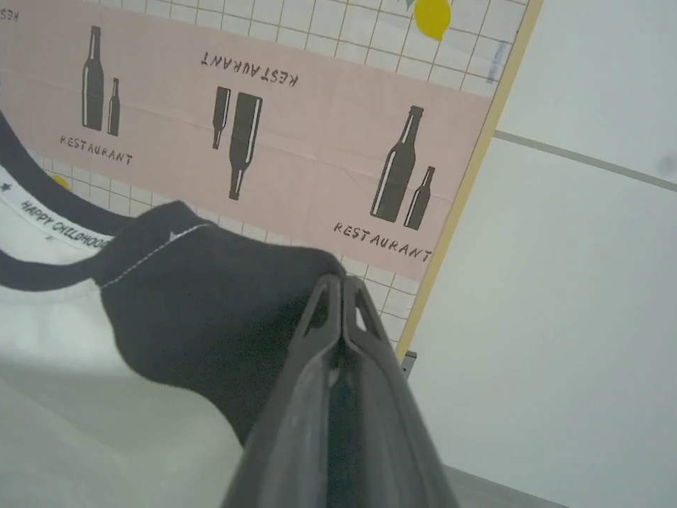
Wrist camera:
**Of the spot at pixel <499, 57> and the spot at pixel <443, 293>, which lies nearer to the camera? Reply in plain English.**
The spot at pixel <499, 57> is closer.

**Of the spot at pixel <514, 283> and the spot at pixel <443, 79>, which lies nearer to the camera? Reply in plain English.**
The spot at pixel <443, 79> is closer.

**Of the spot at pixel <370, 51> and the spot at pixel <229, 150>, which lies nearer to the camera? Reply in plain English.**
The spot at pixel <370, 51> is closer.

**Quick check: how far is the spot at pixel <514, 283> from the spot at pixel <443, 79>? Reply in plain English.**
Around 45.1 centimeters, point to point.

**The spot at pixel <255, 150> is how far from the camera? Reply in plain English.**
Its depth is about 60.1 centimeters.

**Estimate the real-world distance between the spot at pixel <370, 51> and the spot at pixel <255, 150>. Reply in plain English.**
It comes to 24.5 centimeters.

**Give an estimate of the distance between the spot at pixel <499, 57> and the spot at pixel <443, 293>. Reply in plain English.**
approx 46.7 centimeters

